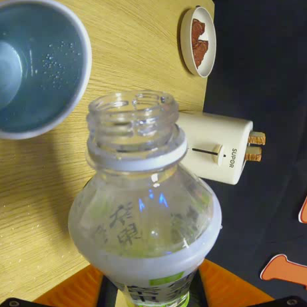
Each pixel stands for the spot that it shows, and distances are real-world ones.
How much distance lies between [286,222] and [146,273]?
0.657 meters

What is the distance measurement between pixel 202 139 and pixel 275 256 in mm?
542

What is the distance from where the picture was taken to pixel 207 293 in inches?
3.35

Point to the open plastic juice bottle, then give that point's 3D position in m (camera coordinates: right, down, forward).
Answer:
[144,212], at (-0.003, 0.024, 0.074)

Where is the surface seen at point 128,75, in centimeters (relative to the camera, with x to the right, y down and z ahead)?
(-3.8, -13.8, 31.6)

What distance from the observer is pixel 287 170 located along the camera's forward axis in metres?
0.545

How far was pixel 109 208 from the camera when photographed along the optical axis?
0.075 m

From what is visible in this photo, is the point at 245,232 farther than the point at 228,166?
Yes

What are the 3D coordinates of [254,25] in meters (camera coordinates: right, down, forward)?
(0.325, -0.491, 0.537)

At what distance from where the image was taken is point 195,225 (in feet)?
0.254

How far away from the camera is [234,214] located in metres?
0.628

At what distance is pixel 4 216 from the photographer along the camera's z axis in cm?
18.1

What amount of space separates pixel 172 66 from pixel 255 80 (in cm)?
30.7

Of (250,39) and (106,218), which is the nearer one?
(106,218)

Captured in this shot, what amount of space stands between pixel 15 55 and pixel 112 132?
5.86 inches

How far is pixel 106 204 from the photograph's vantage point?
7.6 centimetres

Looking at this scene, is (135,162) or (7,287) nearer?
(135,162)

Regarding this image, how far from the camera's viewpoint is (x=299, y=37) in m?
0.469
